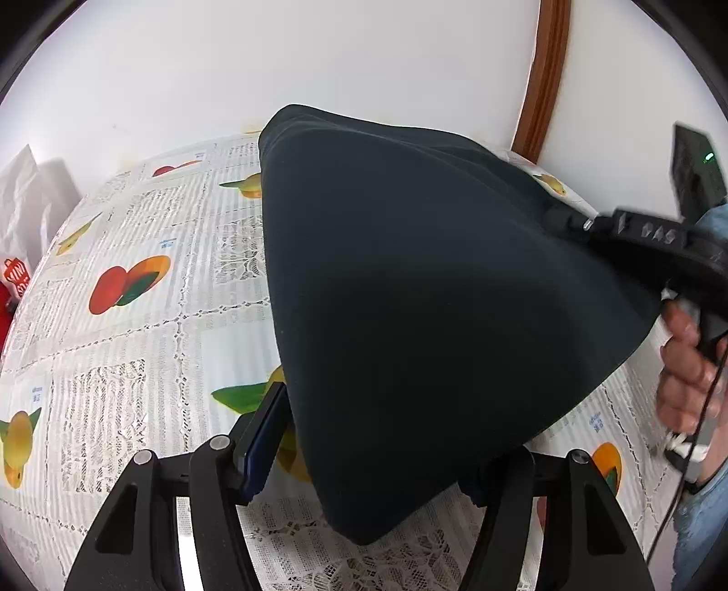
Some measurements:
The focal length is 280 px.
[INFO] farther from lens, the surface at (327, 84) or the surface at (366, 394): surface at (327, 84)
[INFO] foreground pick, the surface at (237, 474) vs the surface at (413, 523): surface at (237, 474)
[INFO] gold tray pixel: Not in the image.
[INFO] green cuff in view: No.
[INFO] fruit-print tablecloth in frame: Yes.
